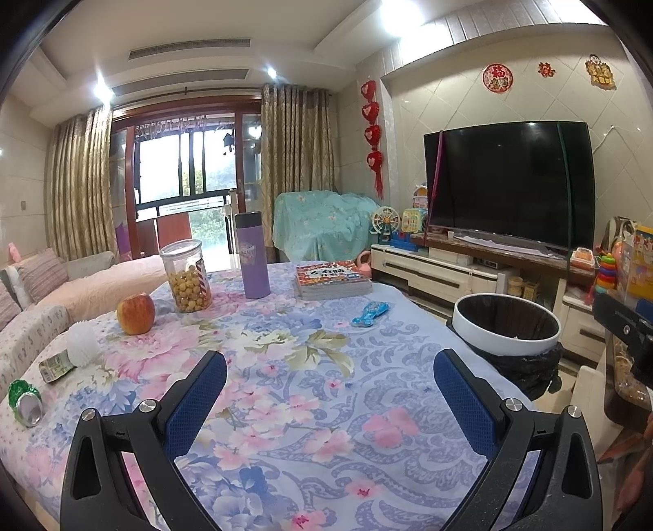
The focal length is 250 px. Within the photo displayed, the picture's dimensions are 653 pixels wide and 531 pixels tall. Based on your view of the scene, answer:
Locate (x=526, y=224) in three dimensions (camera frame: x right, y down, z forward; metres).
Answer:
(1.158, -0.341, 1.163)

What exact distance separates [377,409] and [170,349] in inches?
13.07

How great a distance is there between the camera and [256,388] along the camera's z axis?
285 millimetres

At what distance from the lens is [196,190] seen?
2.46 meters

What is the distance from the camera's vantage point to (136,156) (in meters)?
1.98

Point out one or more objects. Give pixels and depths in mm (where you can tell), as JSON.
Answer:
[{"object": "crushed green can", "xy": [25, 402]}, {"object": "blue wrapper", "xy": [369, 314], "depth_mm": 445}, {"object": "table", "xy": [309, 367], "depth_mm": 324}, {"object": "crumpled wrapper", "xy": [56, 366]}]

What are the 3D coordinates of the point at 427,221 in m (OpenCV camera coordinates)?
(0.762, -0.462, 1.853)

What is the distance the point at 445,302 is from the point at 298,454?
1.63 m

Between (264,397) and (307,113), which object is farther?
(307,113)

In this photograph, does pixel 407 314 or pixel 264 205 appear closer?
pixel 407 314

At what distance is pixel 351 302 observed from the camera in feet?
1.69

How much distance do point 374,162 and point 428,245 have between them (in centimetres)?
124.8

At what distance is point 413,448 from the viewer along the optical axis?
0.642ft

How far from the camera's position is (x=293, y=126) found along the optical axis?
7.906 feet

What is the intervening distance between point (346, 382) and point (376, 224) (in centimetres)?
204.6

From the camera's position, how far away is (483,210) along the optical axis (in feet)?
4.62

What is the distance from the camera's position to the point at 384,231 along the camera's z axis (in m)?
2.20
